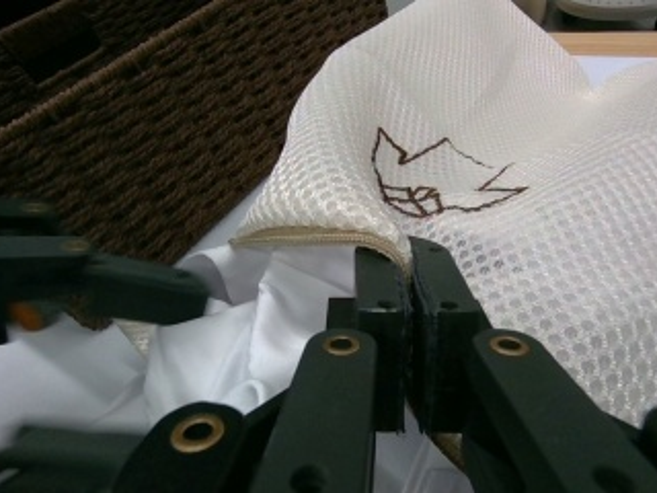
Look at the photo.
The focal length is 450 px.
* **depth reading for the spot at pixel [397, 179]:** 7.1 inches
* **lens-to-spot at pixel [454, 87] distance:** 8.4 inches
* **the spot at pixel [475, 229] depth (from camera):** 6.1 inches
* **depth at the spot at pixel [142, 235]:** 11.1 inches
